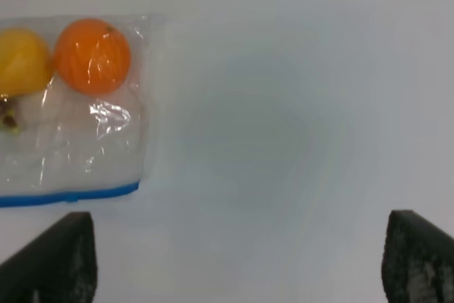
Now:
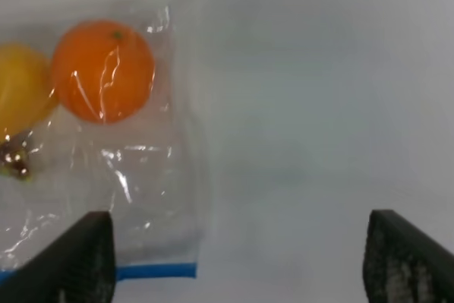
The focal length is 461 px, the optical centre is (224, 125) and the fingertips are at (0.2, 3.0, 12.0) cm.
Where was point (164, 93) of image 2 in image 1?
[135, 78]
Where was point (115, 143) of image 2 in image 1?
[91, 110]
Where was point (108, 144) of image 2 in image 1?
[85, 111]
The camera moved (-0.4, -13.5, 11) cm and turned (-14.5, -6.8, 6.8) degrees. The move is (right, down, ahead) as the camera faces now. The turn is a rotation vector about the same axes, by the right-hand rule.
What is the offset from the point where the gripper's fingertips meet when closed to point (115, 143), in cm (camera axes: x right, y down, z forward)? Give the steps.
In image 1: (91, 110)
Lens distortion: small
Without the rotation = (91, 110) rotated by (14.5, 6.8, -6.8) degrees = (137, 5)
Disparity in y = 5 − 143 = -138 px
Pixels from centre = 5 − 125 = -120 px
Depth = (focal length × move down − pixels from centre × move ahead) / disparity = (461 × (-13.5) − (-120) × 11) / (-138) = (-6223.5 − (-1320)) / (-138) = -4903.5 / (-138) = 35.5 cm
Right of the camera = (x − centre x) × depth / focal length = (115 − 224) × 35.5 / 461 = -8.4 cm
Down from the camera = (y − centre y) × depth / focal length = (143 − 125) × 35.5 / 461 = 1.4 cm
Offset = (right, down, depth) − fingertips = (-8.4, 1.4, 35.5) − (0.2, 3.0, 12.0) = (-8.6, -1.6, 23.5) cm
Between the fingers? no
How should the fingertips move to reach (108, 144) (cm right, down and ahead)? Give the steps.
In image 1: (85, 111)
Lens distortion: small
Without the rotation = (85, 111) rotated by (14.5, 6.8, -6.8) degrees = (132, 7)
Disparity in y = 7 − 144 = -137 px
Pixels from centre = 7 − 125 = -118 px
Depth = (focal length × move down − pixels from centre × move ahead) / disparity = (461 × (-13.5) − (-118) × 11) / (-137) = (-6223.5 − (-1298)) / (-137) = -4925.5 / (-137) = 36.0 cm
Right of the camera = (x − centre x) × depth / focal length = (108 − 224) × 36.0 / 461 = -9.1 cm
Down from the camera = (y − centre y) × depth / focal length = (144 − 125) × 36.0 / 461 = 1.5 cm
Offset = (right, down, depth) − fingertips = (-9.1, 1.5, 36.0) − (0.2, 3.0, 12.0) = (-9.3, -1.5, 24.0) cm
Between the fingers? no
